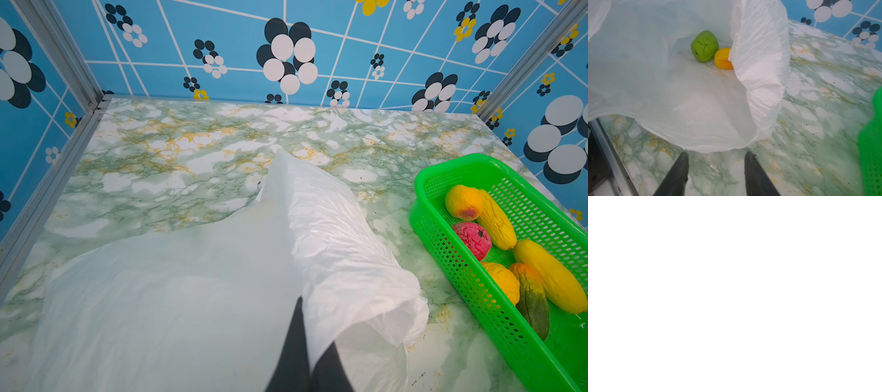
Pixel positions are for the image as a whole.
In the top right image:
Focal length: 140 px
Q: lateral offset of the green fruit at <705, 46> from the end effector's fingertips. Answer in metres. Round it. 0.02 metres to the left
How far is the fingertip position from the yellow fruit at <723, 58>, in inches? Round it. About 11 inches
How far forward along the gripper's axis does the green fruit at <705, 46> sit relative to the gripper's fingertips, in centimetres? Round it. About 30 centimetres
